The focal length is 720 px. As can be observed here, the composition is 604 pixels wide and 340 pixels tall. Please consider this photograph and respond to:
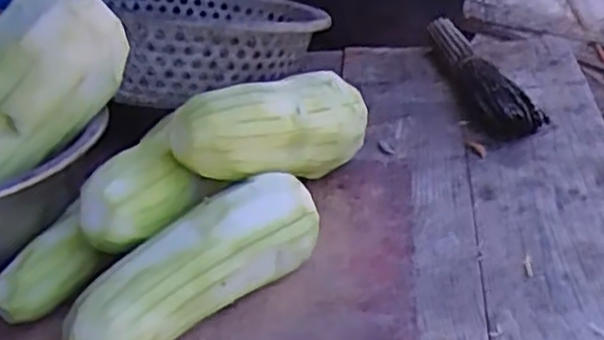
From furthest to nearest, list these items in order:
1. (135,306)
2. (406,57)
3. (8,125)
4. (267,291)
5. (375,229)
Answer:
1. (406,57)
2. (375,229)
3. (267,291)
4. (8,125)
5. (135,306)

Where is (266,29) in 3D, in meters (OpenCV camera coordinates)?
(-0.033, -0.134, 0.688)

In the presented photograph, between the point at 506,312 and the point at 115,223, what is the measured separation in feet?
0.990

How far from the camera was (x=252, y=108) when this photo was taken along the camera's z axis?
0.529m

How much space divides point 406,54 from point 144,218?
26.86 inches

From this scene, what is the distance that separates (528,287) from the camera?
58.2 cm

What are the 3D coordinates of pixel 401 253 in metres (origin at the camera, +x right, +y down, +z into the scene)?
(0.084, 0.070, 0.602)

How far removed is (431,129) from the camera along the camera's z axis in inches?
33.51

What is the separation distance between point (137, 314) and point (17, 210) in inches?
5.29

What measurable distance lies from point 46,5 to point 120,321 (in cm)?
23.6

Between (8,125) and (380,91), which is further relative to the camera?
(380,91)

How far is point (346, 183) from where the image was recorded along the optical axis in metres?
0.703

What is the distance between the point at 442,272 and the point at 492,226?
0.302 feet

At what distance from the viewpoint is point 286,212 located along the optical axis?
531 mm

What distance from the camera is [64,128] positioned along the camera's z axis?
0.511m

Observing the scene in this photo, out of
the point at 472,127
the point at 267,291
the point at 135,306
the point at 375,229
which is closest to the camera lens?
the point at 135,306

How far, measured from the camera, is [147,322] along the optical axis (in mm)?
440

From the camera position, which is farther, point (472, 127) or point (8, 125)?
point (472, 127)

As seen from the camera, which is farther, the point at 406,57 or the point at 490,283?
the point at 406,57

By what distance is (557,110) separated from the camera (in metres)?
0.859

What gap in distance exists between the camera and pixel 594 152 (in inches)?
30.50

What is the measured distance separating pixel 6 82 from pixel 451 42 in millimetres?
671

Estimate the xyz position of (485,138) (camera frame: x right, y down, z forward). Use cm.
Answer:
(21.0, -3.6, 82.2)
